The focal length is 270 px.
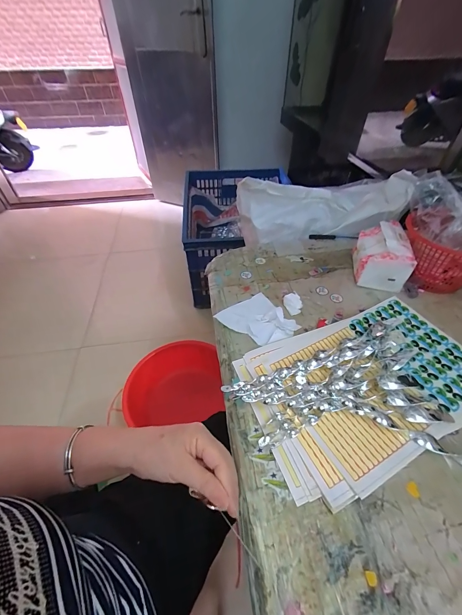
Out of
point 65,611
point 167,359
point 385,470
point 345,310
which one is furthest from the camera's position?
point 167,359

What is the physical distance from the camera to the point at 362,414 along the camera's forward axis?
38.7cm

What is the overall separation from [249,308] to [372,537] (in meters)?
0.38

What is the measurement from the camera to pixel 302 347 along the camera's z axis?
1.585ft

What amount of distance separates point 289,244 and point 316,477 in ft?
1.82

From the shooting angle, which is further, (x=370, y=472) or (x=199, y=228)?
(x=199, y=228)

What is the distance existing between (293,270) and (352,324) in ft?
0.67

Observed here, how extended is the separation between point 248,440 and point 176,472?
0.14 meters

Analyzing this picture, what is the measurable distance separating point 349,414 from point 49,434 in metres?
0.39

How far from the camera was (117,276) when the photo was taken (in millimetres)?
1943

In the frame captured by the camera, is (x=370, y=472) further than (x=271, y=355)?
No

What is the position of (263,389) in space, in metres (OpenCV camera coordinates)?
(0.048, 0.122, 0.400)

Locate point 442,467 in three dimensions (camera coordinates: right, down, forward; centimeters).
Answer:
(27.8, 21.0, 35.3)

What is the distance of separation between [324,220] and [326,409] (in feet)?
1.78

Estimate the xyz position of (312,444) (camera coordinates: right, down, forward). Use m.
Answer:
(0.111, 0.188, 0.369)

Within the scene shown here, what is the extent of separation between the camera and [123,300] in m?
1.96

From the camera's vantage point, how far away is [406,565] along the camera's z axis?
0.29 meters

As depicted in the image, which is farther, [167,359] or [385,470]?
[167,359]

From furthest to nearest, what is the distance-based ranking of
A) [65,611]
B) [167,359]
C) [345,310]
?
[167,359], [345,310], [65,611]

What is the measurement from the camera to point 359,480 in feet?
1.10

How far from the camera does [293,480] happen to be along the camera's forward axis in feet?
1.15

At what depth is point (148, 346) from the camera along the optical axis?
4.508 ft

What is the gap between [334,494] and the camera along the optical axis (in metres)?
0.33
